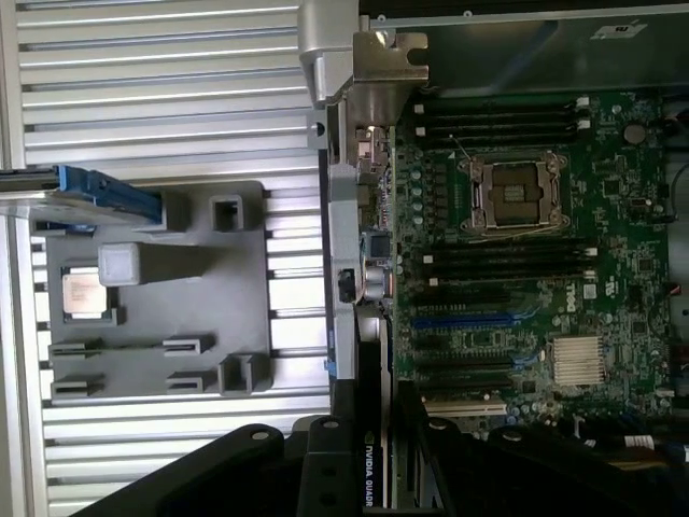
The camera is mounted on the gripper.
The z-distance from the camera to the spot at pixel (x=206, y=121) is 419 mm.
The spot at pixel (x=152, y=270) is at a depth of 303 mm.
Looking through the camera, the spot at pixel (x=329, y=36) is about 246 mm away.
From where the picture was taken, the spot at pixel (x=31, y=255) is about 425 mm away.
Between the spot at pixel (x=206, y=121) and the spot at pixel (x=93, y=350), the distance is 247 mm.
